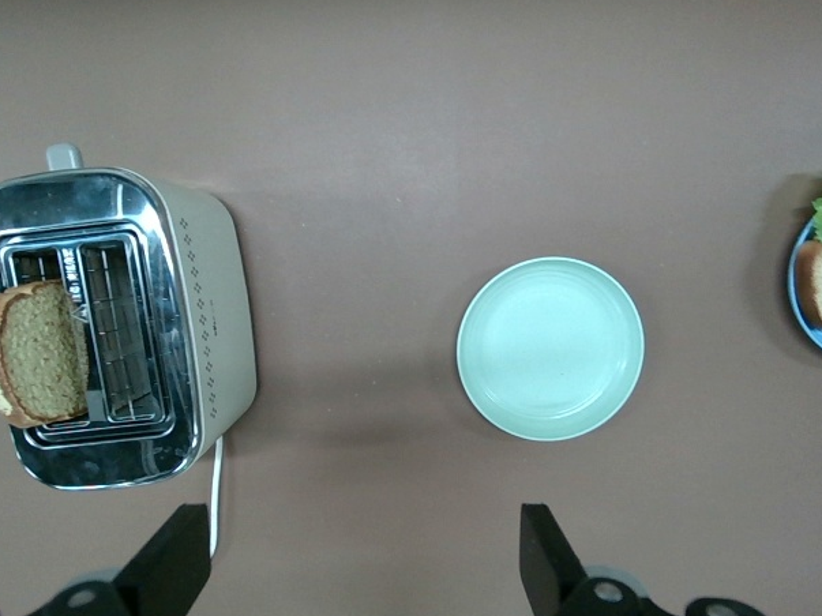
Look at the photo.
Can you tell me which way the gripper should slide sideways to avoid the toaster seen at [142, 251]?
A: right
B: left
A
Based on the image, should the gripper go right or left to steer clear of the bread slice seen at [30, 344]?
A: left
B: right
B
Which way sideways should the pale green plate seen at [551, 333] move so that it sits halfway across the photo horizontally?
A: left
B: right
A
Is the toaster seen at [142, 251] supposed to come closer to the camera or go farther from the camera to get to the pale green plate seen at [551, 333]?
A: closer
B: farther
B
Regarding the picture, is the bread slice seen at [30, 344] down or up from the toaster seen at [142, 251]?
A: down
B: up
A
From the camera's viewpoint, does the pale green plate seen at [551, 333] sit closer or farther than the bread slice seen at [30, 344]?
A: closer
B: farther
B
